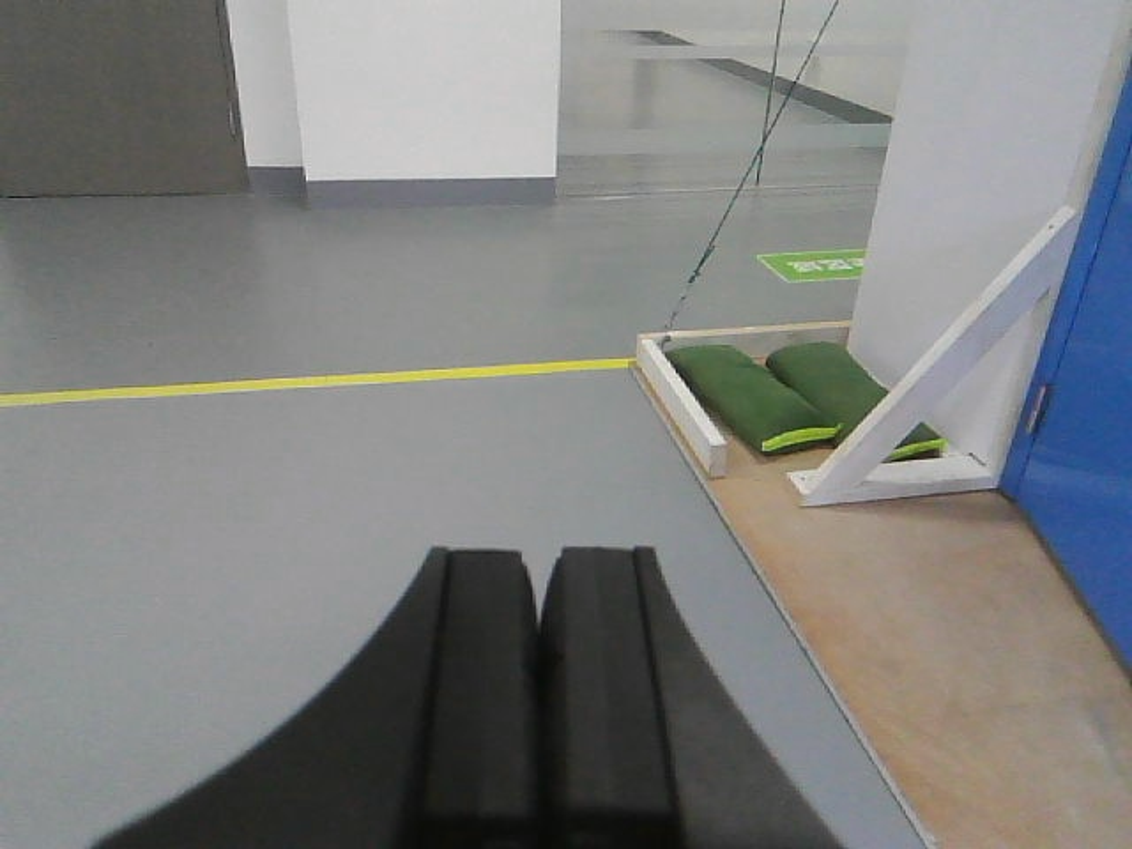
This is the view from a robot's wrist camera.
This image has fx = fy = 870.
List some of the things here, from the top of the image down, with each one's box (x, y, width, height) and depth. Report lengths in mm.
- brown door: [0, 0, 246, 196], 3253 mm
- blue door: [1003, 76, 129, 587], 1458 mm
- white wooden frame: [637, 207, 440, 299], 1611 mm
- green sandbag: [766, 341, 180, 119], 1941 mm
- green sandbag: [669, 345, 169, 110], 1766 mm

